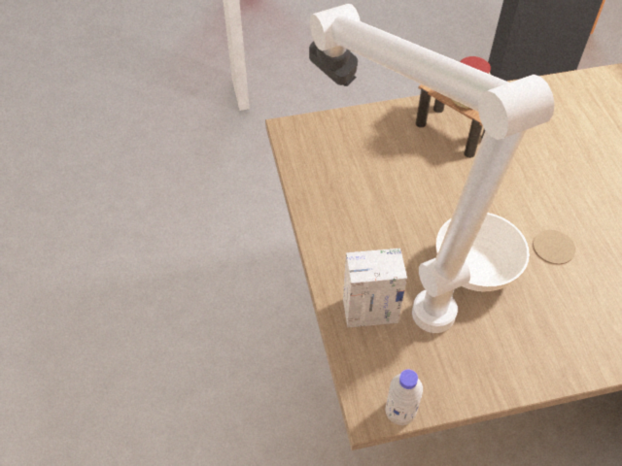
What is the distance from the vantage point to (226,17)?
100.36 inches

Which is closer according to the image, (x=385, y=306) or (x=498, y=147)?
(x=498, y=147)

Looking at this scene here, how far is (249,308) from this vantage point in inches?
88.33

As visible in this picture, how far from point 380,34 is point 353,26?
7.2cm

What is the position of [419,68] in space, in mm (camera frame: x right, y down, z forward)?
(157, -238, 1040)

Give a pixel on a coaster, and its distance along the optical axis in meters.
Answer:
(554, 247), 1.515 meters

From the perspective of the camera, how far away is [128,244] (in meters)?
2.392

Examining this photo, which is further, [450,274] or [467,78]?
[450,274]

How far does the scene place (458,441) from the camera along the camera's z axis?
198.7 cm

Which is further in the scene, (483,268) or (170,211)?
(170,211)

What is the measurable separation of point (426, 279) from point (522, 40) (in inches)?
58.08

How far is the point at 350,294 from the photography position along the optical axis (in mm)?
1305

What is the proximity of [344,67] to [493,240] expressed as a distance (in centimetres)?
47.7

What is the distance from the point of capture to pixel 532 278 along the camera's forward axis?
1.473 metres

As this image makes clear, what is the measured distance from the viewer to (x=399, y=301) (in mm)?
1343

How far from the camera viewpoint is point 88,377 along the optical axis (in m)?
2.103

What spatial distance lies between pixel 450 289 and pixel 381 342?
18.4 centimetres

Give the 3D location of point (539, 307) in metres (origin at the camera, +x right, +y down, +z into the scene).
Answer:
(0.456, 0.148, 1.431)

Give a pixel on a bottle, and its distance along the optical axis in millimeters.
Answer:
(403, 397), 1206 millimeters
